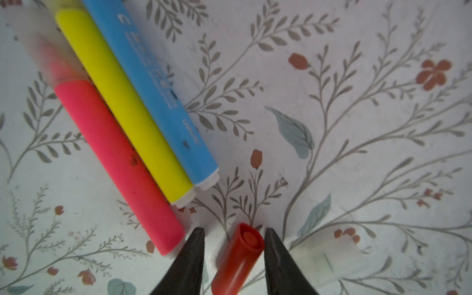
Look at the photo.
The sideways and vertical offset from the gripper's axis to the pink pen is 3.7in to the left and 3.7in up.
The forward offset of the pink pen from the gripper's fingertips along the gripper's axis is 1.5in.
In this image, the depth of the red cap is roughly 3.4in.
